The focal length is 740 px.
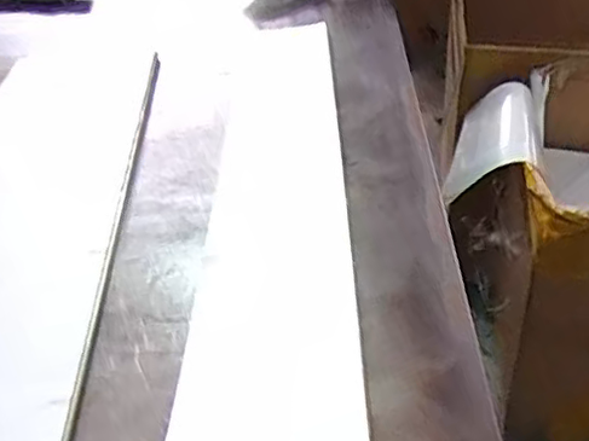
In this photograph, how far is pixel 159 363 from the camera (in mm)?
549

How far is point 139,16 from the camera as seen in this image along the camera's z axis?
36.36 inches

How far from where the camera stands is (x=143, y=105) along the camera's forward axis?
31.56 inches

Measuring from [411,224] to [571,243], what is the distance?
444 millimetres

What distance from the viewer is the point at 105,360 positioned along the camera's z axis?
21.96 inches

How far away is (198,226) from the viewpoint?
0.661 metres

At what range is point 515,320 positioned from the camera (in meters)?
1.177

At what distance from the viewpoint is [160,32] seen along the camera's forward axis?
2.927ft

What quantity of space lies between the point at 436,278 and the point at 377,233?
6.9 cm

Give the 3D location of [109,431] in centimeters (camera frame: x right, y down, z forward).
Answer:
(-11.9, 14.0, 50.8)

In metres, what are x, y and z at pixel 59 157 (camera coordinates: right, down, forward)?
(-0.203, -0.052, 0.740)

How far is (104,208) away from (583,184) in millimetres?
905

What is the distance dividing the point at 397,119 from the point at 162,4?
1.153ft

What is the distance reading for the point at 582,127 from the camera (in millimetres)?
1255

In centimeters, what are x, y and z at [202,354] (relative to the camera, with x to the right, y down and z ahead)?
(-6.5, 9.9, 55.9)

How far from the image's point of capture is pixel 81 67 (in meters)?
0.886

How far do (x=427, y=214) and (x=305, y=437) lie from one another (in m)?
0.221
